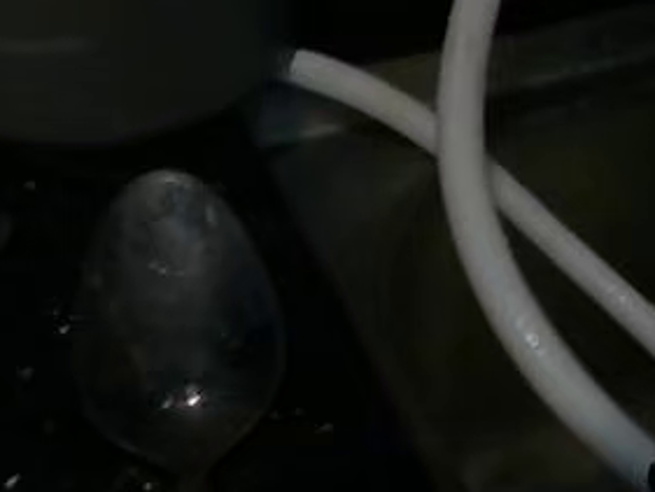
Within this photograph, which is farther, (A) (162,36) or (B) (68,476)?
(A) (162,36)

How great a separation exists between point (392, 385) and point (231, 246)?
43mm

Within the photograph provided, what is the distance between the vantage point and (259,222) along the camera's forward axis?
0.747 ft

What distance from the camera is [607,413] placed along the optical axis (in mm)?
171

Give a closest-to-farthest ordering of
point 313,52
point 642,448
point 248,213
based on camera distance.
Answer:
point 642,448, point 248,213, point 313,52

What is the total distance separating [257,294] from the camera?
0.622 feet

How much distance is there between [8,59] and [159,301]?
0.09m

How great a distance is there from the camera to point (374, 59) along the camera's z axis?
293mm

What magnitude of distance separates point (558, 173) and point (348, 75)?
8.3cm

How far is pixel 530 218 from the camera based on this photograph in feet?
0.82

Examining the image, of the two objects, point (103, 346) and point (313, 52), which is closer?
point (103, 346)

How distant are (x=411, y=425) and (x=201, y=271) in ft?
0.17

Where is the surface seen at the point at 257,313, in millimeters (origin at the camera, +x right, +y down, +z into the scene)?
(-14, 13, 187)

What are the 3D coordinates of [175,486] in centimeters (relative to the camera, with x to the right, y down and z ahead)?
(-2.7, 4.3, 16.6)

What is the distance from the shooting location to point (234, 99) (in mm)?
256

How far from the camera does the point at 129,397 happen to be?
175 millimetres

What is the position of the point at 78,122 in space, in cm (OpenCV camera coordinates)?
(-6.2, -3.0, 24.4)

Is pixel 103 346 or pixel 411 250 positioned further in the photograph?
pixel 411 250

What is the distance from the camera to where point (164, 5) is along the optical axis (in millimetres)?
231

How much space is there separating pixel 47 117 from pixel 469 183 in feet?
0.35

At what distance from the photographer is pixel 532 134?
0.30 meters

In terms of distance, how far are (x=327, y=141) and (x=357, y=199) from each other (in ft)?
0.07

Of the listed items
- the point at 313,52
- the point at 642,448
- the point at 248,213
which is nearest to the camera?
the point at 642,448
